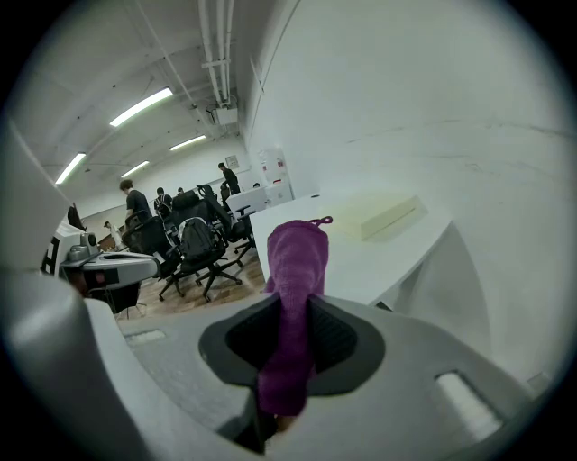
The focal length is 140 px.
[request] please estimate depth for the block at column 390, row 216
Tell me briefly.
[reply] Approximately 0.393m.
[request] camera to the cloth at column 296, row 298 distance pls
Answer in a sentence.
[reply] I'd estimate 0.095m.
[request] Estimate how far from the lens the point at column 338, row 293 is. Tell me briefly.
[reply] Somewhere near 0.241m.
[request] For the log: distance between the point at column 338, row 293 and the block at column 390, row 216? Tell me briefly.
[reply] Straight line: 0.330m.
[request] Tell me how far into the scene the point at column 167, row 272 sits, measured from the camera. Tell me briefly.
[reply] Around 1.393m.
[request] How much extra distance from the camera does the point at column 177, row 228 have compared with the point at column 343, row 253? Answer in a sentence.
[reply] The point at column 177, row 228 sits 1.030m further back.
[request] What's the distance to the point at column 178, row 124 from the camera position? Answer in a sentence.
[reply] The point at column 178, row 124 sits about 2.769m away.
